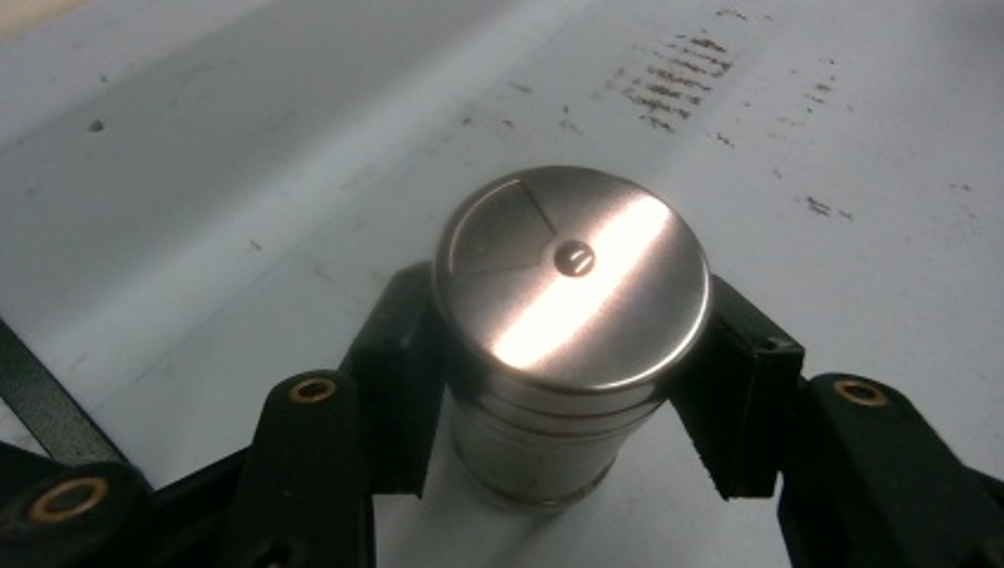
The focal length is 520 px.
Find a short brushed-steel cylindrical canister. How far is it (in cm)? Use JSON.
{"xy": [574, 282], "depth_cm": 6.3}
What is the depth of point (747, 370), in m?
0.070
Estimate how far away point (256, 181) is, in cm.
19.2
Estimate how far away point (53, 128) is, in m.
0.208
